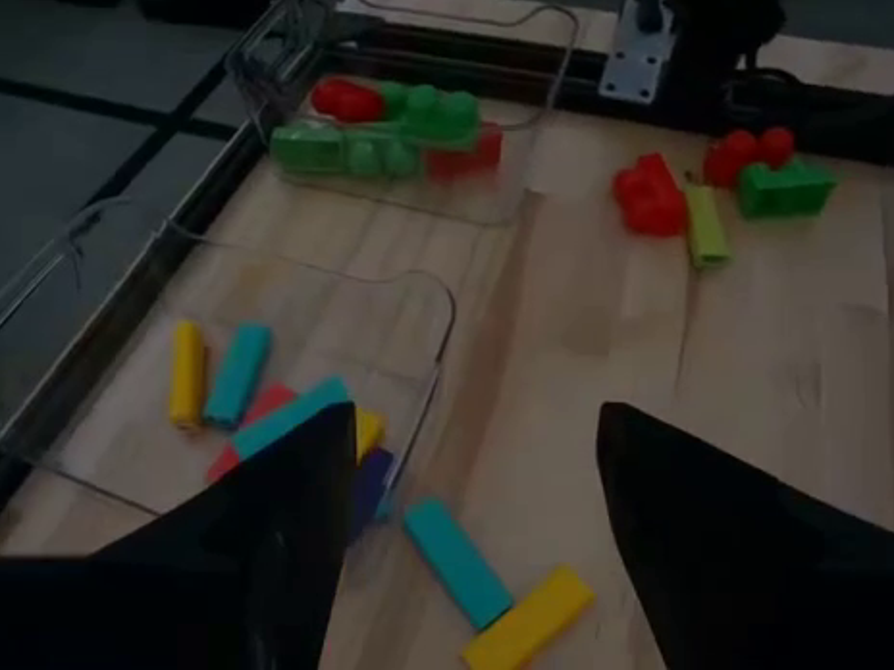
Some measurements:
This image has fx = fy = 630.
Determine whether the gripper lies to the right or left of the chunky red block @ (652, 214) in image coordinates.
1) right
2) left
2
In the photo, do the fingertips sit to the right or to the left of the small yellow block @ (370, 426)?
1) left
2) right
2
